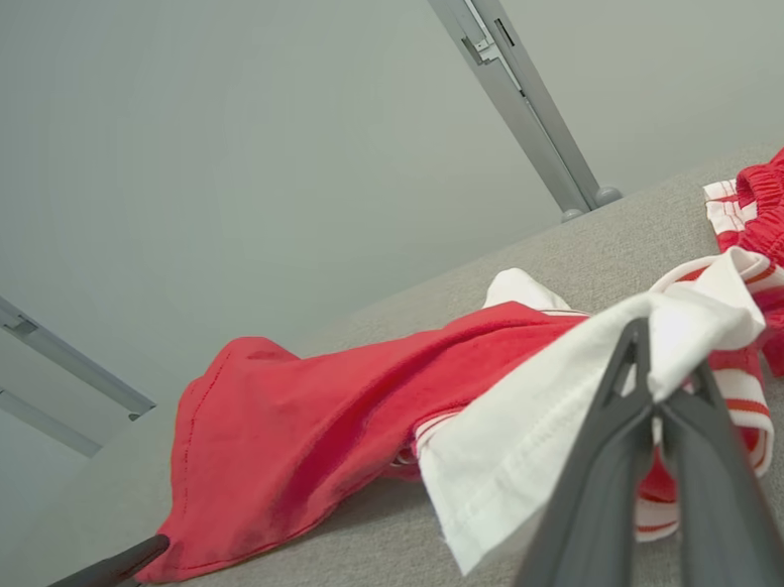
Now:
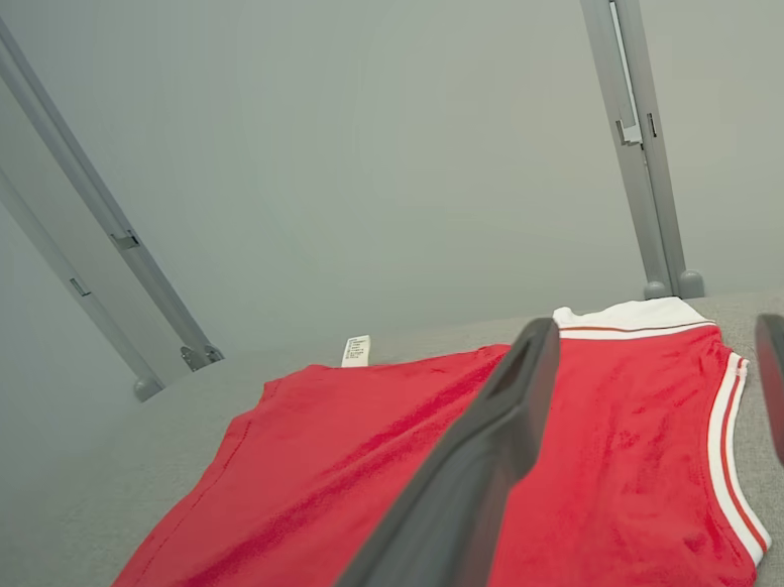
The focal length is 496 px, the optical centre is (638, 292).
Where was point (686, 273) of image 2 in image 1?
[601, 191]
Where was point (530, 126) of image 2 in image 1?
[372, 74]
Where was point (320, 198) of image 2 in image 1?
[188, 222]
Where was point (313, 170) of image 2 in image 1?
[168, 195]
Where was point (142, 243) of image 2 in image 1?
[40, 325]
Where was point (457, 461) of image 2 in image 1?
on the gripper
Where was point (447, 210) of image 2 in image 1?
[324, 195]
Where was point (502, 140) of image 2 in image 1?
[350, 99]
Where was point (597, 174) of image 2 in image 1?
[466, 108]
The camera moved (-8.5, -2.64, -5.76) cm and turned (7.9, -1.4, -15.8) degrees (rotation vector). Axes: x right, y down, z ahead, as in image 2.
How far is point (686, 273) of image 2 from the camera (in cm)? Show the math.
Same point in image 1: (601, 191)
Lens distortion: small
Corrected for the turn = (601, 191) rotated by (-7.9, 1.4, 15.8) degrees = (633, 255)
Parallax in x = 633 - 686 = -53 px
Pixels from centre = 633 - 638 = -5 px
Depth = (focal length · move right - pixels from centre · move ahead) / parallax = (496 · (-8.5) - (-5) · (-5.76)) / (-53) = (-4216 - 28.8) / (-53) = -4244.8 / (-53) = 80.1 cm
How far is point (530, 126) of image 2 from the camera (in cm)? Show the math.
Same point in image 1: (372, 74)
Lens distortion: small
Corrected for the turn = (372, 74) rotated by (-7.9, 1.4, 15.8) degrees = (457, 96)
Parallax in x = 457 - 530 = -73 px
Pixels from centre = 457 - 638 = -181 px
Depth = (focal length · move right - pixels from centre · move ahead) / parallax = (496 · (-8.5) - (-181) · (-5.76)) / (-73) = (-4216 - 1042.56) / (-73) = -5258.56 / (-73) = 72.0 cm
